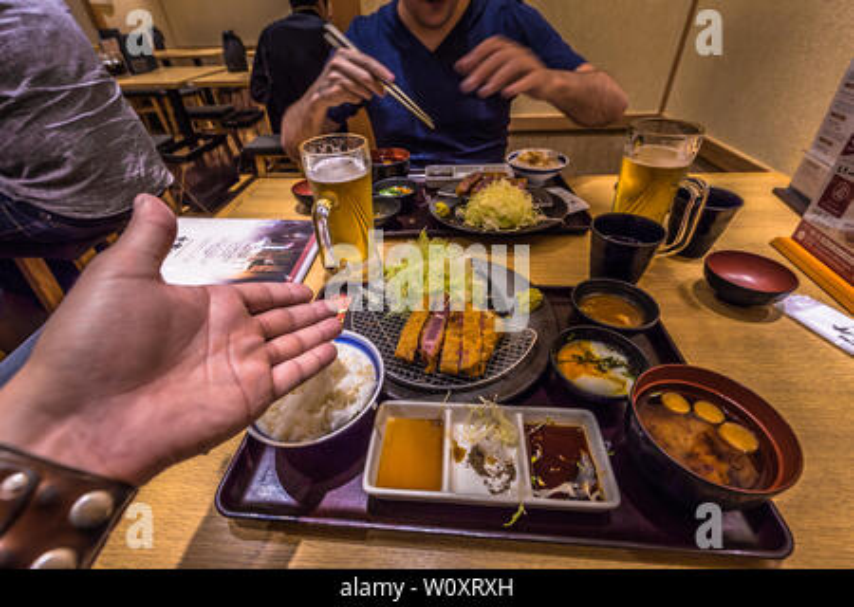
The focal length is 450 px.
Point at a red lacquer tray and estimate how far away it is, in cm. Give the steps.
Position in the image: (484, 522)
Endpoints: (217, 494), (780, 516)
Span in the image = sqrt((780 - 217)^2 + (516 - 494)^2) = 563 px
Real span ≈ 36.2 cm
Distance from the camera = focal length * real span / span in the image = 450 * 36.2 / 563 = 28.9 cm
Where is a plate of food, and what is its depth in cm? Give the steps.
Position in the image: (454, 327)
Endpoints: (352, 302), (547, 348)
Span in the image = sqrt((547 - 352)^2 + (348 - 302)^2) = 200 px
Real span ≈ 18.5 cm
Distance from the camera = focal length * real span / span in the image = 450 * 18.5 / 200 = 41.6 cm
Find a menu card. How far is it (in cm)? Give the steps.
Position in the image: (240, 251)
Endpoints: (167, 257), (315, 247)
Span in the image = sqrt((315 - 167)^2 + (257 - 247)^2) = 148 px
Real span ≈ 17.6 cm
Distance from the camera = focal length * real span / span in the image = 450 * 17.6 / 148 = 53.5 cm
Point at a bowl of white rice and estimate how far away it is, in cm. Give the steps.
Position in the image: (327, 410)
Endpoints: (289, 461), (376, 349)
Span in the image = sqrt((376 - 289)^2 + (461 - 349)^2) = 142 px
Real span ≈ 10.5 cm
Distance from the camera = focal length * real span / span in the image = 450 * 10.5 / 142 = 33.3 cm
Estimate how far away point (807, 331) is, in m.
0.411
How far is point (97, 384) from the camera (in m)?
0.273
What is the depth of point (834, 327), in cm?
40.6
